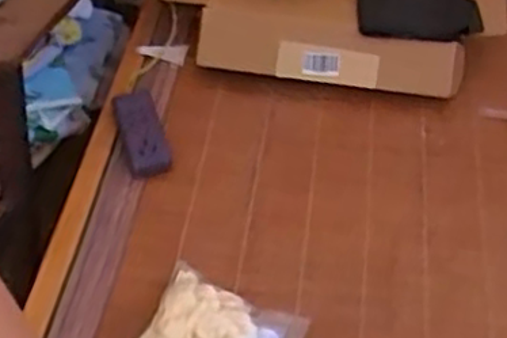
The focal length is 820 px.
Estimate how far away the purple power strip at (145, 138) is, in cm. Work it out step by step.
Edges: (127, 92), (155, 176)
True size ≈ 11.4 cm
Size in the image = sqrt((155 - 127)^2 + (176 - 92)^2) = 89 px
Distance from the camera = focal length * true size / size in the image = 820 * 11.4 / 89 = 105.0 cm
